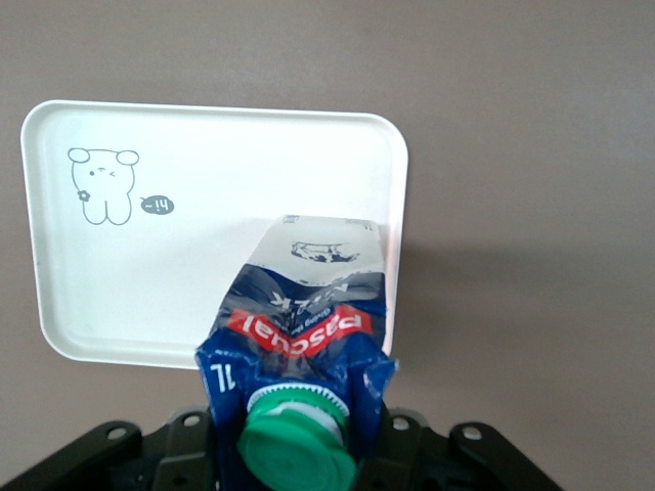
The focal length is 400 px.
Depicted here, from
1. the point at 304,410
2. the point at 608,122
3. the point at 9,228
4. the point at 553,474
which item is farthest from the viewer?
the point at 553,474

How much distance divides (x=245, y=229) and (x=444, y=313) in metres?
0.183

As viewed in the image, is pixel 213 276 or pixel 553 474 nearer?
pixel 213 276

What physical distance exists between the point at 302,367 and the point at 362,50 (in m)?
0.263

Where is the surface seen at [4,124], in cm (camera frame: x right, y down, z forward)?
(-26.7, -10.1, 32.3)

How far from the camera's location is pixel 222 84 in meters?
0.309

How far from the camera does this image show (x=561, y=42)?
293 millimetres

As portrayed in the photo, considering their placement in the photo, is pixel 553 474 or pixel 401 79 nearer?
pixel 401 79

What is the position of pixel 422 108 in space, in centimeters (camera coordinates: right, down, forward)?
(7.1, -10.7, 30.7)

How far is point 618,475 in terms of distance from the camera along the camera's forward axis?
360 millimetres

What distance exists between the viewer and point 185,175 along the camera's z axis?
322mm

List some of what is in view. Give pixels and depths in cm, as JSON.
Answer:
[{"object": "tray", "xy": [154, 266], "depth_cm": 33.9}, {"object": "carton", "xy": [303, 338], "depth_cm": 13.0}]

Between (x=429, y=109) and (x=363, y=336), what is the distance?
23.6cm

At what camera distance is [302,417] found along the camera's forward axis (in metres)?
0.105

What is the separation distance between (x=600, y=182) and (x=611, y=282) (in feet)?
0.278

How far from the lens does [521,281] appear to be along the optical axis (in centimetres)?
33.0

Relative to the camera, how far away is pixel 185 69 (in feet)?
1.011

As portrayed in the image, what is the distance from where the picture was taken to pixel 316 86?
12.06 inches
